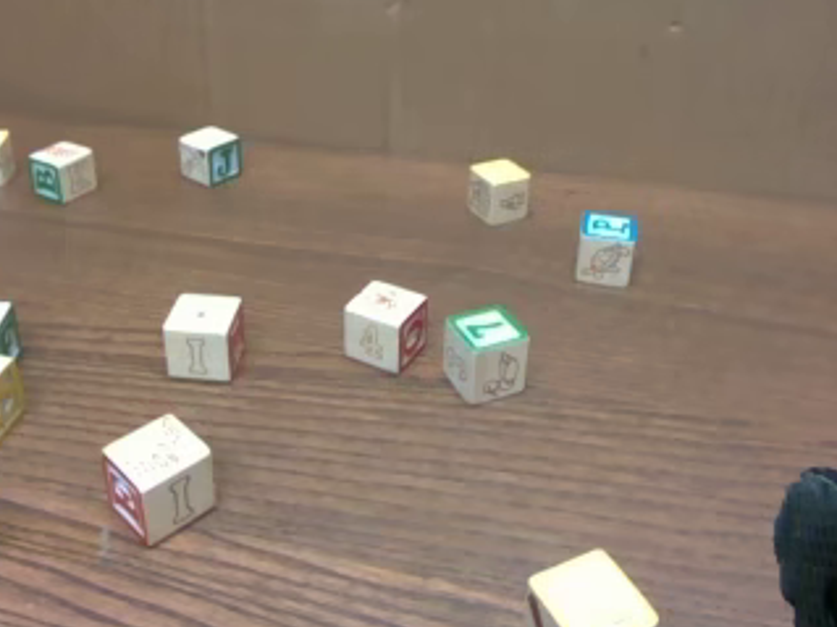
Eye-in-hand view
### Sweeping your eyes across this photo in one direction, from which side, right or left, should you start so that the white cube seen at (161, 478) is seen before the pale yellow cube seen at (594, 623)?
left

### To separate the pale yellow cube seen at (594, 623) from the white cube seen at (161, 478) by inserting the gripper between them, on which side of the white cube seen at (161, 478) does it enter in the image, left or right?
right

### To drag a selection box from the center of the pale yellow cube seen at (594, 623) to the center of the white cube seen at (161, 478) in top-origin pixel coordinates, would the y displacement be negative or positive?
negative

